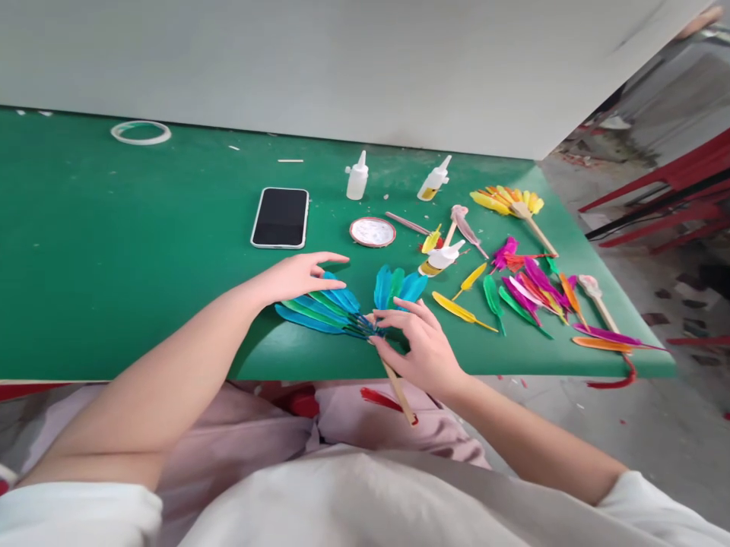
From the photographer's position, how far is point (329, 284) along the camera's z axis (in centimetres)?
29.2

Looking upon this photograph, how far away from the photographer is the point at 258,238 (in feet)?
1.11

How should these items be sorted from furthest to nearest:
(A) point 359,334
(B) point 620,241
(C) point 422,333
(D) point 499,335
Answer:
(B) point 620,241 → (D) point 499,335 → (A) point 359,334 → (C) point 422,333

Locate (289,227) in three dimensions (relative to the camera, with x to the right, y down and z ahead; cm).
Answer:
(-11.5, -9.1, 35.4)

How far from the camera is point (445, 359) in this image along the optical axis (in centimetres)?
24.2

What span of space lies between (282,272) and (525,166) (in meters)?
0.64

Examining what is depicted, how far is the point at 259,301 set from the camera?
0.766 feet

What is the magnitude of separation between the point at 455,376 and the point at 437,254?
0.591 ft

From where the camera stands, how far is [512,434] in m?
0.24

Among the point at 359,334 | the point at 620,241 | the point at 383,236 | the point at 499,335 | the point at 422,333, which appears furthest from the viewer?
the point at 620,241

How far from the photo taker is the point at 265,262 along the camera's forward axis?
0.33 metres

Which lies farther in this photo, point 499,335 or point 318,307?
point 499,335

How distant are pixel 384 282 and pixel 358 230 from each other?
128 mm

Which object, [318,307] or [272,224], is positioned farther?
[272,224]

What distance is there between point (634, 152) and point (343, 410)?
3116 millimetres

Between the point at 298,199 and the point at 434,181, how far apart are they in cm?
23.2

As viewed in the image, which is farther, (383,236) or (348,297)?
(383,236)

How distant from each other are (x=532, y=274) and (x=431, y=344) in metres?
0.27

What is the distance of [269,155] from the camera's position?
454 millimetres

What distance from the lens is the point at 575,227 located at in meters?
0.49

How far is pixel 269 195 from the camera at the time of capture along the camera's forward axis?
381 millimetres

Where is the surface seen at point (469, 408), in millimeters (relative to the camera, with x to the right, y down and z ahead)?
(100, 172, 233)

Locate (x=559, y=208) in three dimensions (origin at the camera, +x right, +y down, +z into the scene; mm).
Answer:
(400, -179, 514)
